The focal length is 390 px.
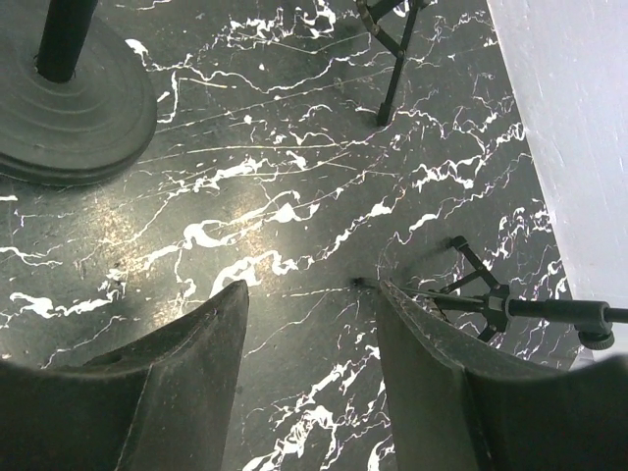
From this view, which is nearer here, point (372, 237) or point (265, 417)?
point (265, 417)

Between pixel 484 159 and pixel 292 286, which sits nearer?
pixel 292 286

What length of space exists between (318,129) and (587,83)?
40.4 cm

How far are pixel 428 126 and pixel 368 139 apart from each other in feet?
0.33

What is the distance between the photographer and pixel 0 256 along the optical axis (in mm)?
209

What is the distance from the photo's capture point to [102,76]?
226mm

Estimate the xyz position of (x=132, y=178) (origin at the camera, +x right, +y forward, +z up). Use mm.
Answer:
(-120, 252, 40)

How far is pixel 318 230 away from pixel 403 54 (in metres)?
0.18

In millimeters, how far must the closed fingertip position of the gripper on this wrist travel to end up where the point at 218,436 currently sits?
61

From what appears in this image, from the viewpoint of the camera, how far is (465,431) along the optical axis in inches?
2.43

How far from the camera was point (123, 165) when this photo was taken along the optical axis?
238 mm

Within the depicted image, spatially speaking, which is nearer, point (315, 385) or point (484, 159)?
point (315, 385)

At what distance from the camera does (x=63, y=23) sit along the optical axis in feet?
0.58

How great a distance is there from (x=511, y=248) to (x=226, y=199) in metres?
0.42

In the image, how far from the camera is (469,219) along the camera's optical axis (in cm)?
47.2

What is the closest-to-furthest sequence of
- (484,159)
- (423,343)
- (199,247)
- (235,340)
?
(423,343) → (235,340) → (199,247) → (484,159)

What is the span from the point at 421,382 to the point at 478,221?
441 millimetres

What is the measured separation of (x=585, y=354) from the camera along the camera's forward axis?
25.52 inches

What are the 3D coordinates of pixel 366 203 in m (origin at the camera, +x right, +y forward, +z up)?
(0.050, 0.373, 0.035)

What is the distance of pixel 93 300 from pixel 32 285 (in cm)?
3.3

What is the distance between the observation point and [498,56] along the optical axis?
1.803 feet

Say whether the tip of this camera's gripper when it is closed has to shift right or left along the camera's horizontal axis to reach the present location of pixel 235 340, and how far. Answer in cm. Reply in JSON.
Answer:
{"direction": "left", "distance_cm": 2.4}

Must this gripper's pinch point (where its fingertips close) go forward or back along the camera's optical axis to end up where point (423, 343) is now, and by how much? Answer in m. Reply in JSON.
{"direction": "back", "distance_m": 0.063}

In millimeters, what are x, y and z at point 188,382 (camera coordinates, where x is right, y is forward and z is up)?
(-26, 81, -30)

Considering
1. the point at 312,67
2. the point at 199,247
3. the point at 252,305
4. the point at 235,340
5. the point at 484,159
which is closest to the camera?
the point at 235,340

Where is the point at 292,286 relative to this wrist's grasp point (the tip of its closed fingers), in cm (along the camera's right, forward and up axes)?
(-1.6, 16.8, -1.9)

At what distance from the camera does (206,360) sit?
93 mm
